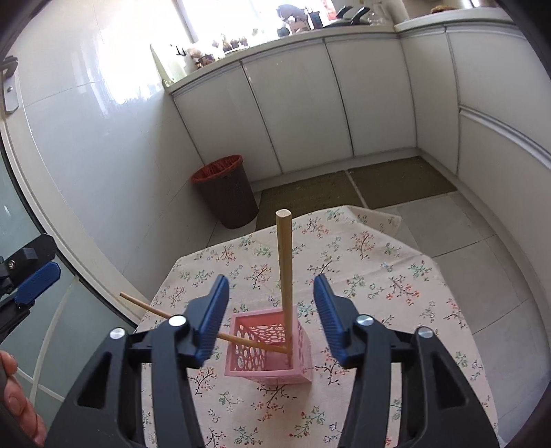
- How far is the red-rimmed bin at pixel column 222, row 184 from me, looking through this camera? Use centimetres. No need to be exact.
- 88 centimetres.
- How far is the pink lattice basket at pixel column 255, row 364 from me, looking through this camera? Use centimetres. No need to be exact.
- 23 centimetres.
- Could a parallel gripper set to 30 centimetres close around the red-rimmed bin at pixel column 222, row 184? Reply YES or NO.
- YES.
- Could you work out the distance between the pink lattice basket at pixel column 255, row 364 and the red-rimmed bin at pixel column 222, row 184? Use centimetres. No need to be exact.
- 77 centimetres.
